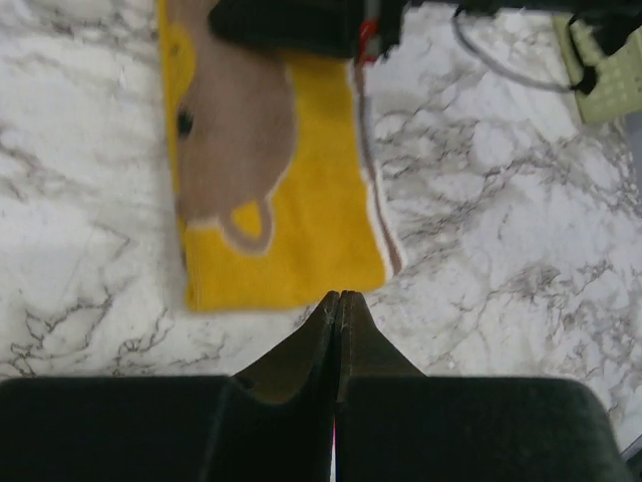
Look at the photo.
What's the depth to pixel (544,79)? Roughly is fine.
It's about 48 cm away.

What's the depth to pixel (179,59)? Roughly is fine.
It's about 22 cm away.

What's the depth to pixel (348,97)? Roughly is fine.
It's about 28 cm away.

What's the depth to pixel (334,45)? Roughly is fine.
It's about 21 cm away.

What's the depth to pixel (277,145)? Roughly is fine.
It's about 25 cm away.

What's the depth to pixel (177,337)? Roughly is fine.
It's about 21 cm away.

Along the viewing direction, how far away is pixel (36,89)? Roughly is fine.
The depth is 20 cm.

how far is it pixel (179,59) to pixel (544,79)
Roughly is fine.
Estimated: 43 cm.

